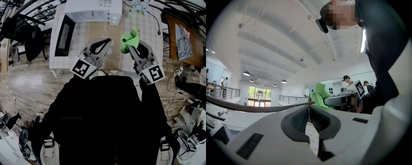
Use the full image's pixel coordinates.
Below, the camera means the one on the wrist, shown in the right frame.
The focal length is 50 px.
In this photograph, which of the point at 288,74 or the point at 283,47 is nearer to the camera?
the point at 283,47

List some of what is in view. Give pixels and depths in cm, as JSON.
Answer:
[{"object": "cloth", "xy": [319, 95], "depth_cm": 15.4}]

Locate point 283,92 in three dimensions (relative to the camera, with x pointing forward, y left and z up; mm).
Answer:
(5353, 2946, -1258)

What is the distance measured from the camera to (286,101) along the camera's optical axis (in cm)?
484.7

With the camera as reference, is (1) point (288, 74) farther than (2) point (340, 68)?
Yes

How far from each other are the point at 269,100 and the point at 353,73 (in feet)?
26.162

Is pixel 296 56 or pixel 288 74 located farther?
pixel 288 74

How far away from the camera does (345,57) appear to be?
2443 mm

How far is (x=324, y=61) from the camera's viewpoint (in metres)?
3.296

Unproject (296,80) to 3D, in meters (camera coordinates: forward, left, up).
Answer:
(4.525, 1.194, 0.127)

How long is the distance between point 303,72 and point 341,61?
2931 millimetres

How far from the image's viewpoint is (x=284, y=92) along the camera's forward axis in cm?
532.4

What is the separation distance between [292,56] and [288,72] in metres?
2.032

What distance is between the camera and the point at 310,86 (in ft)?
17.675

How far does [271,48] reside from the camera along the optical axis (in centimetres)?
201.5

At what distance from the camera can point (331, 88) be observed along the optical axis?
14.115ft

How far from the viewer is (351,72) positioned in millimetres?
2185

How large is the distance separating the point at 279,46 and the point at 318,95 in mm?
3204
